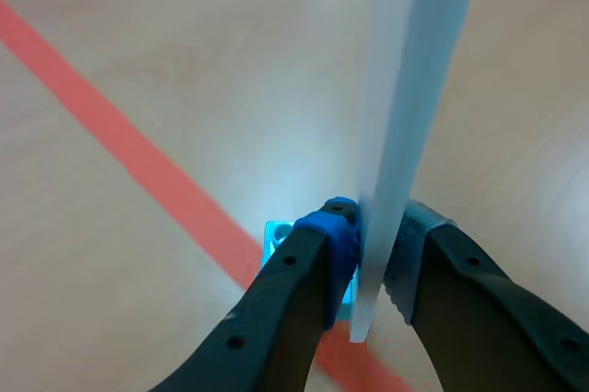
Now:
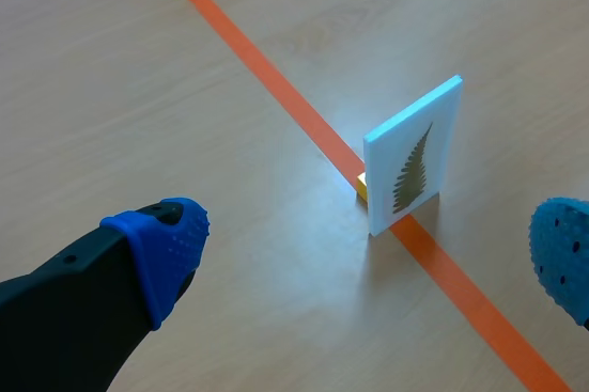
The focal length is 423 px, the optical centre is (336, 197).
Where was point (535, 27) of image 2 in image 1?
[483, 52]
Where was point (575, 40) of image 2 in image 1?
[537, 65]
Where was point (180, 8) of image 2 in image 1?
out of view
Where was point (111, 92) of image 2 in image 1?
out of view
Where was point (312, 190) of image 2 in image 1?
hidden
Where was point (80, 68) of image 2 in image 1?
out of view
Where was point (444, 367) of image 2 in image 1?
out of view
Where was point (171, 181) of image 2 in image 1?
out of view
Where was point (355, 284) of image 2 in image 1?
out of view
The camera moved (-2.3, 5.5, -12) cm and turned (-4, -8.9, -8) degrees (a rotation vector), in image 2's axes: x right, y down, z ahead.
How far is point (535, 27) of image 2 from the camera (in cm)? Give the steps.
In image 1: (483, 52)
Lens distortion: small
Without the rotation = (483, 52) rotated by (4, 8.9, 8) degrees = (590, 35)
Shift in x = 590 - 535 = 55 px
Pixels from centre = 590 - 336 = 254 px
Depth = (focal length · move right - pixels from centre · move ahead) / shift = (423 · (-2.3) - 254 · (-12)) / 55 = (-972.9 - (-3048)) / 55 = 2075.1 / 55 = 37.7 cm
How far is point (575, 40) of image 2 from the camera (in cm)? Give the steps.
In image 1: (537, 65)
Lens distortion: small
Without the rotation = (537, 65) rotated by (4, 8.9, 8) degrees = (652, 55)
Shift in x = 652 - 575 = 77 px
Pixels from centre = 652 - 336 = 316 px
Depth = (focal length · move right - pixels from centre · move ahead) / shift = (423 · (-2.3) - 316 · (-12)) / 77 = (-972.9 - (-3792)) / 77 = 2819.1 / 77 = 36.6 cm
